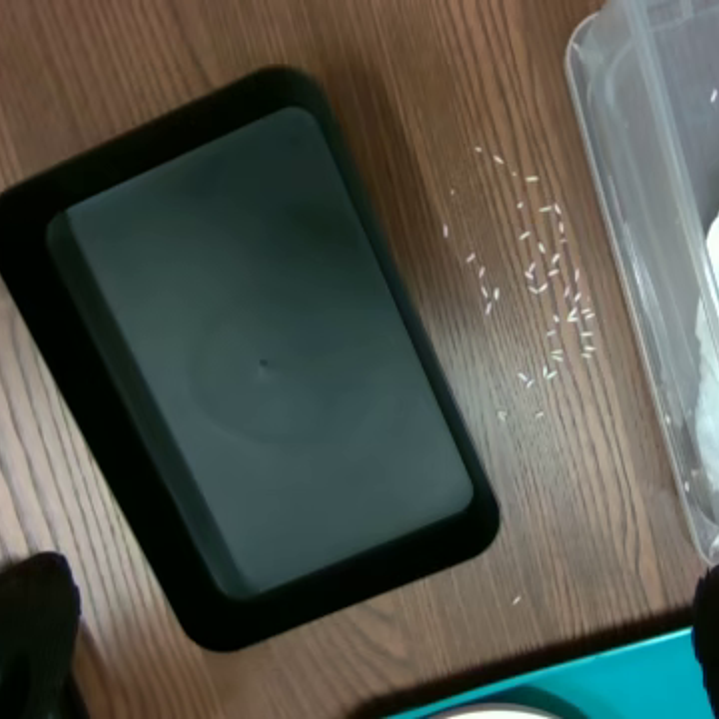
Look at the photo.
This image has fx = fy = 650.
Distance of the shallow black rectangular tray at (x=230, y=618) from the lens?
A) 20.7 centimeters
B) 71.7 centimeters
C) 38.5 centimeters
C
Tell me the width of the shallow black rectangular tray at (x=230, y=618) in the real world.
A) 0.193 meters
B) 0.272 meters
A
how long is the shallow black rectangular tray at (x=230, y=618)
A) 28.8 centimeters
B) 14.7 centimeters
A
